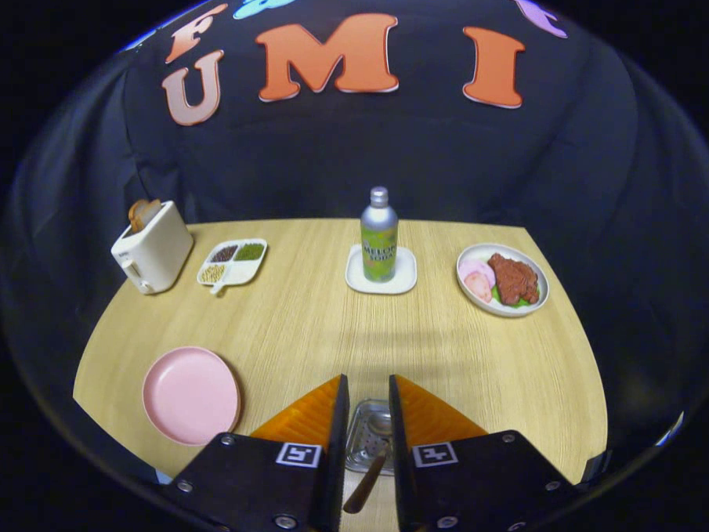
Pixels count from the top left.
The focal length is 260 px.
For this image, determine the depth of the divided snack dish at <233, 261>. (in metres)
0.585 metres, roughly.
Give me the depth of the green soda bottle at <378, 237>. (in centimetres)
Roughly 42.0 centimetres.
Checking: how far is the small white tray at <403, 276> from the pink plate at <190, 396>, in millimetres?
My estimate is 479 millimetres.
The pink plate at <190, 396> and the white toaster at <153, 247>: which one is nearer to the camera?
The pink plate sits closer.
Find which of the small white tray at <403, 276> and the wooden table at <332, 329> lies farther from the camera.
The small white tray lies farther out.
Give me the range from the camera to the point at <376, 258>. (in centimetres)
It's 45.3 centimetres away.
